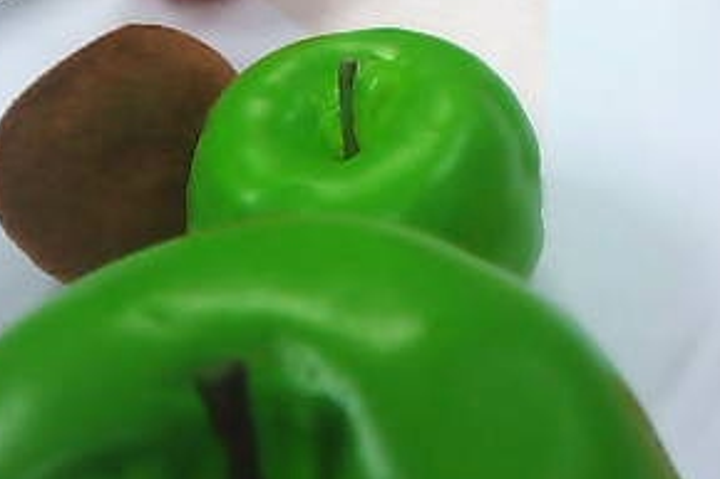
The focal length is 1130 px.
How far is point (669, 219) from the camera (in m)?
0.28
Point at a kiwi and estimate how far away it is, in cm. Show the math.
Location: (93, 150)
Edges: (57, 276), (136, 25)
Size in pixels = sqrt((136 - 57)^2 + (276 - 25)^2) = 263 px
Actual size: about 6.6 cm
Distance = focal length * actual size / size in pixels = 1130 * 6.6 / 263 = 28.4 cm
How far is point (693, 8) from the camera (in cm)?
31.5
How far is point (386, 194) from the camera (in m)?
0.22
